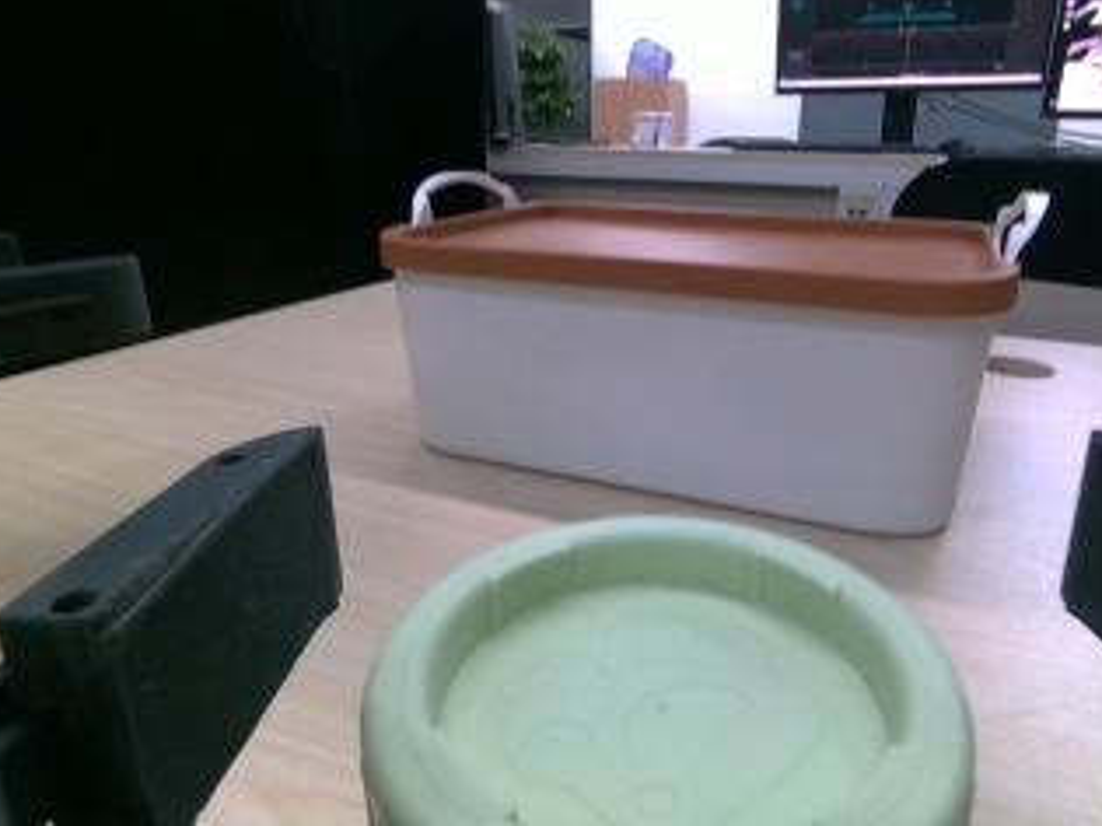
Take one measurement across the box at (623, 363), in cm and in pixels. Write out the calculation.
Real size: about 23.0 cm
Edge pixels: (408, 353), (981, 380)
Apparent size = sqrt((981 - 408)^2 + (380 - 353)^2) = 574 px
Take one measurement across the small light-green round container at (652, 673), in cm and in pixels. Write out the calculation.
Real size: about 7.6 cm
Edge pixels: (372, 671), (949, 671)
Apparent size = 949 - 372 = 577 px
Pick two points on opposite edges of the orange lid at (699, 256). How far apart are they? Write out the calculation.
Real size: about 24.0 cm
Edge pixels: (382, 240), (1015, 272)
Apparent size = sqrt((1015 - 382)^2 + (272 - 240)^2) = 634 px
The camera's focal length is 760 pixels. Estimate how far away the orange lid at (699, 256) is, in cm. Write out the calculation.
Depth = focal length * real size / apparent size = 760 * 24.0 / 634 = 28.8 cm
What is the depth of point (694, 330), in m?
0.276
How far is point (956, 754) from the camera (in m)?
0.088
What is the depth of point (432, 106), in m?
1.543
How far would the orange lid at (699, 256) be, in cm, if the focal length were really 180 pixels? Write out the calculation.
Depth = focal length * real size / apparent size = 180 * 24.0 / 634 = 6.8 cm
